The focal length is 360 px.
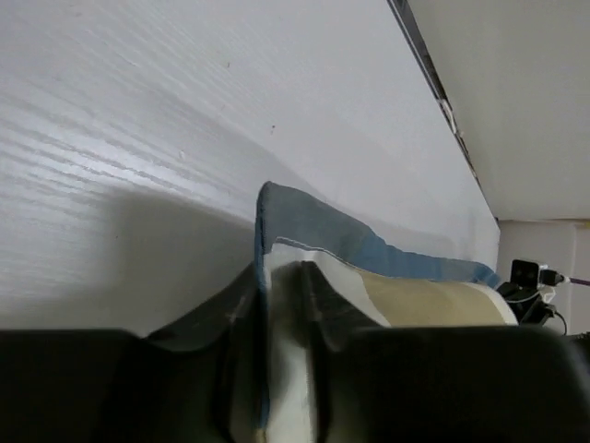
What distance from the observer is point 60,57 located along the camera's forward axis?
0.344 feet

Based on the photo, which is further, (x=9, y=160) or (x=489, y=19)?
(x=489, y=19)

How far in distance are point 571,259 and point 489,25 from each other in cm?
69.2

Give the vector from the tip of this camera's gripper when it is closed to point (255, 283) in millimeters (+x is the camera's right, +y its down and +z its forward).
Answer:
(-7, 2, -35)

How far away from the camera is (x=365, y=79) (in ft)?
0.847

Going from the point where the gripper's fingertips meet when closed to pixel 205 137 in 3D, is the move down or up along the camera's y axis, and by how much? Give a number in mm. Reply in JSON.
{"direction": "up", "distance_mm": 53}

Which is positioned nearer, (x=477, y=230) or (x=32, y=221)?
(x=32, y=221)

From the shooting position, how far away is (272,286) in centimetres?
11.9

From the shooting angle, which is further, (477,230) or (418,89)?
(477,230)

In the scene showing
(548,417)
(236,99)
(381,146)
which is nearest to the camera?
(548,417)

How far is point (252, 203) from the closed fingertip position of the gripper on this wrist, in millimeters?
40

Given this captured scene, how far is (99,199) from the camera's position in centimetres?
11.6

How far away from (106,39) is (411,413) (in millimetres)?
133

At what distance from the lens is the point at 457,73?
15.77 inches

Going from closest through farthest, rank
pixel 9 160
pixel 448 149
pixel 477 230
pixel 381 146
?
pixel 9 160 < pixel 381 146 < pixel 448 149 < pixel 477 230

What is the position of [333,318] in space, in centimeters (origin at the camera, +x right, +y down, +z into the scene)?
(0.8, 2.1, 8.4)

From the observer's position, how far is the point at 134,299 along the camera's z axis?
0.419 feet

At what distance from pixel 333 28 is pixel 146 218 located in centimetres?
16.8

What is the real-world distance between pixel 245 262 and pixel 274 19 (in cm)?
12.0

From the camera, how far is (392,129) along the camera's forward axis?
30.2cm

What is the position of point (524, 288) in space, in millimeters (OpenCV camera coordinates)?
(326, 89, 515)

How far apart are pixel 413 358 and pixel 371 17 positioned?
282mm

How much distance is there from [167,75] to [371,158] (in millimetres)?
175

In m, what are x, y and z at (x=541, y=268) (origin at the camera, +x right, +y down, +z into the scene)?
(0.356, 0.060, 0.521)

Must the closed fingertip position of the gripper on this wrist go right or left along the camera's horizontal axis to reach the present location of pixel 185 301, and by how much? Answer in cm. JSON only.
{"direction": "left", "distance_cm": 3.9}

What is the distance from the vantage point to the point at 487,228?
0.697 meters

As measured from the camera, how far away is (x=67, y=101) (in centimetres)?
10.7
